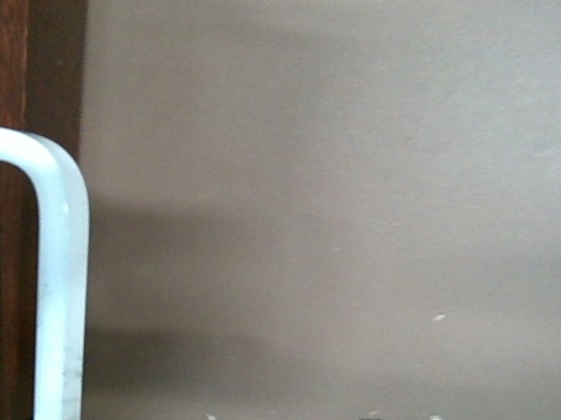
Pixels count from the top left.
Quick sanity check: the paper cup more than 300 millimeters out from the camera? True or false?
Not in this picture.
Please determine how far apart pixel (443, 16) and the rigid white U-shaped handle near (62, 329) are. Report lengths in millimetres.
224
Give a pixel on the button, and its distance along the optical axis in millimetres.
Button not visible.
